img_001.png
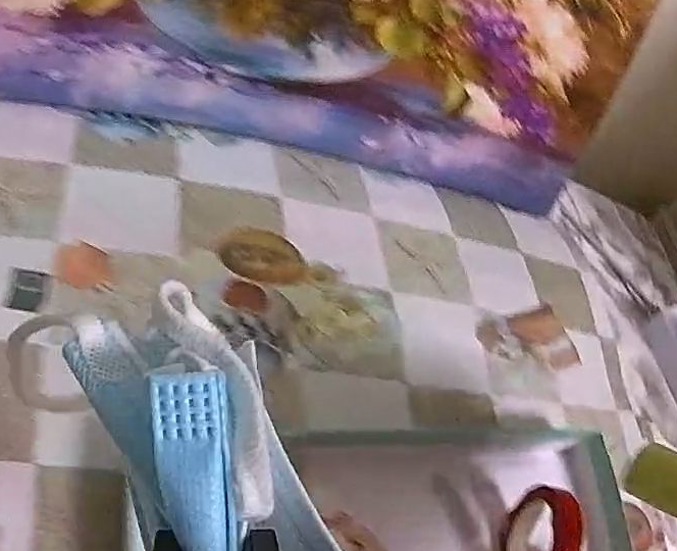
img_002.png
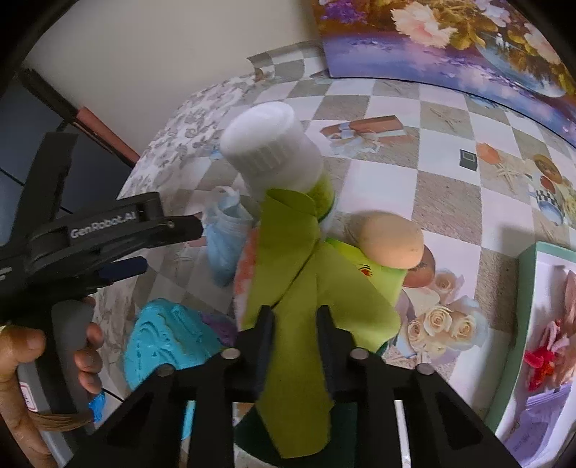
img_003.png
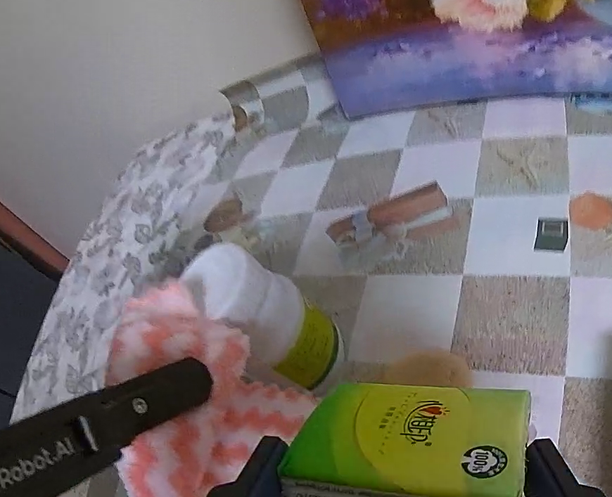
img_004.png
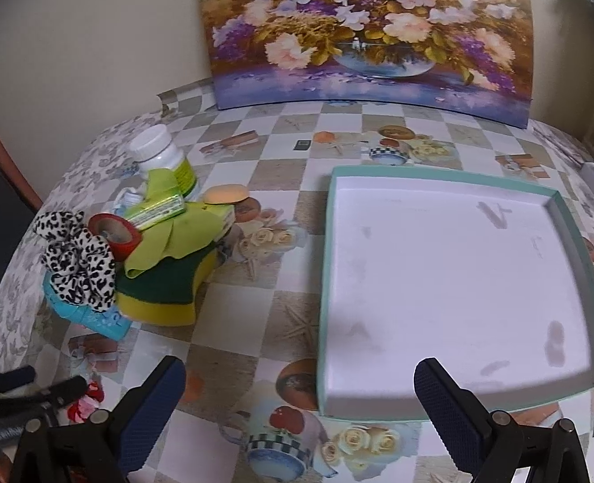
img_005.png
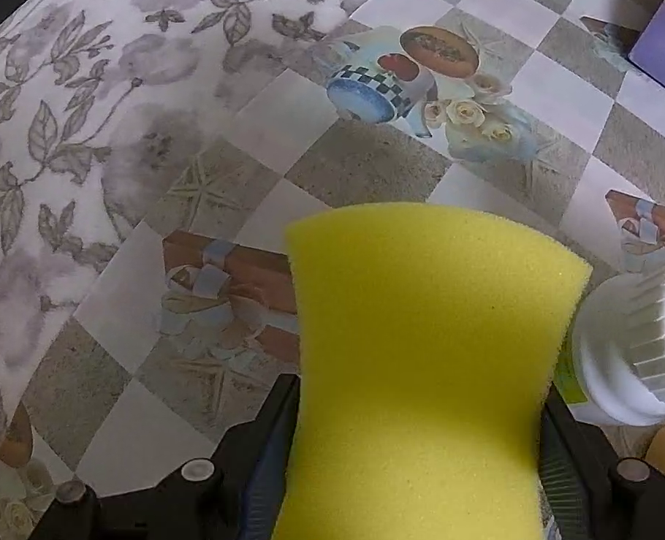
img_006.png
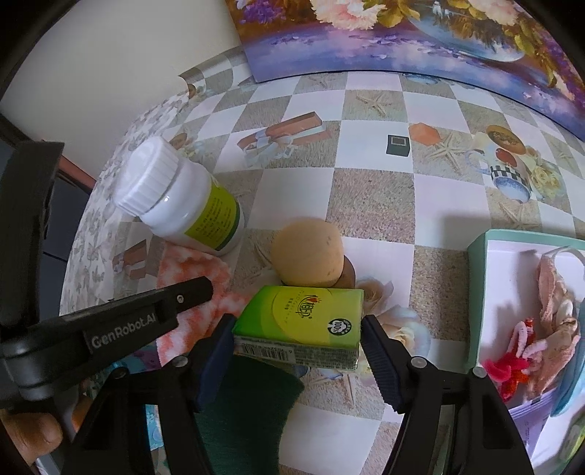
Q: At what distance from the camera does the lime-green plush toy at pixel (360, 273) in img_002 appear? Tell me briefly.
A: Approximately 13.4 centimetres.
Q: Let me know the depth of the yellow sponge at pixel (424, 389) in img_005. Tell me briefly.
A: About 9.2 centimetres.
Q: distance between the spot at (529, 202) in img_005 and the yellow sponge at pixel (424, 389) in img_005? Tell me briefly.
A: About 16.4 centimetres, straight-line.
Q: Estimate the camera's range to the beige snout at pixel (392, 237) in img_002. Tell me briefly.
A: Looks like 14.0 centimetres.
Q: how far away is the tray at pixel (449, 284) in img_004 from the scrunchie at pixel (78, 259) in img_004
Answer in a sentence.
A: It comes to 30.0 centimetres.
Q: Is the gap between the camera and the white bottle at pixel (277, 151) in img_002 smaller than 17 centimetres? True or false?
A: True
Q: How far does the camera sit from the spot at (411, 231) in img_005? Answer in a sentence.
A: The spot at (411, 231) in img_005 sits about 9.8 centimetres away.
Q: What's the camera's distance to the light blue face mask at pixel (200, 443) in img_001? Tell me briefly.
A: Estimated at 11.3 centimetres.
